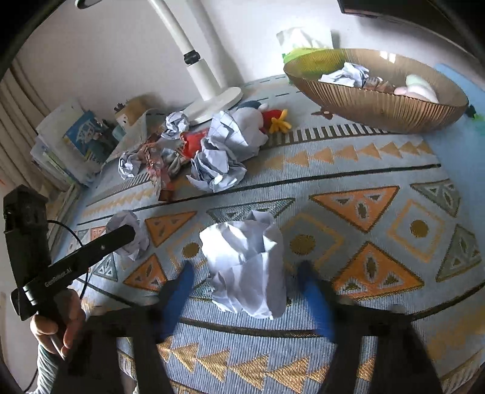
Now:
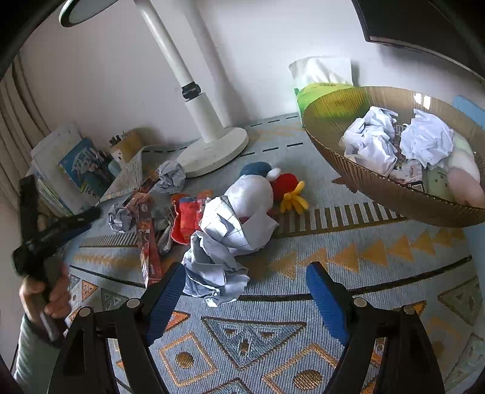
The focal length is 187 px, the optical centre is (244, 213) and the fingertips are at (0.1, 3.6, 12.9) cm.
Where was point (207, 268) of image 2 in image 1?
[214, 155]
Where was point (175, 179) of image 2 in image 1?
[180, 126]
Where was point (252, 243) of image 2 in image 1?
[248, 140]
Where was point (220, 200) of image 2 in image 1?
[223, 112]
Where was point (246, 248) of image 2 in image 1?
[243, 145]
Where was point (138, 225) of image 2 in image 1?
[149, 162]
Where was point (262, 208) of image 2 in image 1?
[255, 124]
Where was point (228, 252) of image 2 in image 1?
[229, 149]
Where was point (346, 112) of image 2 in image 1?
[325, 69]
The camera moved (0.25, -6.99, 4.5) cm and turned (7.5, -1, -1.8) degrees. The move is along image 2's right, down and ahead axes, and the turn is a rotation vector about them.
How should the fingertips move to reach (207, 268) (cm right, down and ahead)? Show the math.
Match in image 1: (214, 155)
Lens distortion: small
With the camera's turn undone = (214, 155) rotated by (-7.5, 1, 1.8) degrees = (220, 180)
Parallax in y = 180 − 268 = -88 px
Pixels from centre = 180 − 213 = -33 px
Depth = (focal length × move down − pixels from centre × move ahead) / parallax = (187 × (-6.99) − (-33) × 4.5) / (-88) = (-1307.13 − (-148.5)) / (-88) = -1158.63 / (-88) = 13.2 cm
Right of the camera ≈ -2.7 cm
Down from the camera ≈ 4.1 cm
From the fingertips = (right, down, depth) − fingertips = (-2.7, 4.1, 13.2) − (0.1, 3.6, 12.9) = (-2.8, 0.5, 0.3) cm
Between the fingers? maybe
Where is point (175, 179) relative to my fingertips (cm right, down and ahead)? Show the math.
Match in image 1: (180, 126)
Lens distortion: too large to triangulate
Estimated depth ≈ 28.2 cm
Right of the camera ≈ -11.0 cm
Down from the camera ≈ -5.3 cm
From the fingertips = (right, down, depth) − fingertips = (-11.0, -5.3, 28.2) − (0.1, 3.6, 12.9) = (-11.1, -8.9, 15.3) cm
Between the fingers? no
